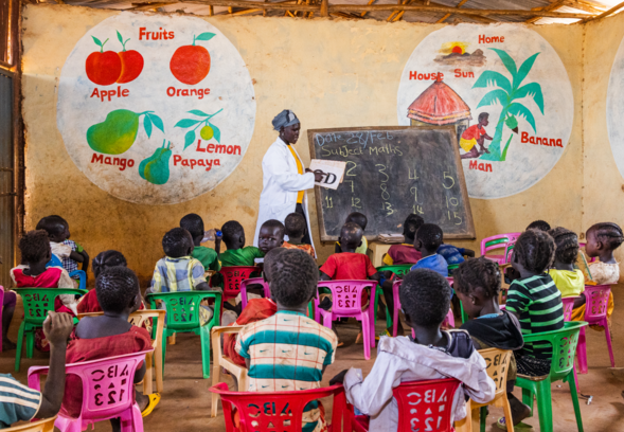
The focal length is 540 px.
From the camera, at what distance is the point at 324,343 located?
177 centimetres

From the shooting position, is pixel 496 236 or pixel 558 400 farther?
pixel 496 236

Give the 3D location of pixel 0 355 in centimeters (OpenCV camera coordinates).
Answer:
(-215, 96, 374)

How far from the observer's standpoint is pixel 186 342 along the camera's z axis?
163 inches

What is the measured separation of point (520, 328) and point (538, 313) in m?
0.14

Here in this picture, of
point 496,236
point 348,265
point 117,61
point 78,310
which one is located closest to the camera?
point 78,310

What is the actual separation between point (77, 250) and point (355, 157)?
3.28m

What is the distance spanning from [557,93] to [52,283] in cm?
637

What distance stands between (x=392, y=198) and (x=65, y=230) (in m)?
3.56

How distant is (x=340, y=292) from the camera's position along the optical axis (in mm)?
3472

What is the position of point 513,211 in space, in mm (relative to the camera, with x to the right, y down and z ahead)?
(2617, -62, 6956)

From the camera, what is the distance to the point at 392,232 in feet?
20.4

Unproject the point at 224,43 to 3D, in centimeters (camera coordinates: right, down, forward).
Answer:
(-106, -207, 644)

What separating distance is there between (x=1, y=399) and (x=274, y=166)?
4.00 m

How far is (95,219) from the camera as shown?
249 inches

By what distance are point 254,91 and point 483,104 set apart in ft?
9.53

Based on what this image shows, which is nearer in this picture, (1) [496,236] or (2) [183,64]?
(1) [496,236]

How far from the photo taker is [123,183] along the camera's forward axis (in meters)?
6.34

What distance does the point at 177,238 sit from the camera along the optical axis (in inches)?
126

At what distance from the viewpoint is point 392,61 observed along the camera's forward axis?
670 cm

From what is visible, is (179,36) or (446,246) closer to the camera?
(446,246)

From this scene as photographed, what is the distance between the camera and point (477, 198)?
689 cm

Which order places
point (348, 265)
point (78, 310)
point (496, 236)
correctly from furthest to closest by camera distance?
point (496, 236), point (348, 265), point (78, 310)
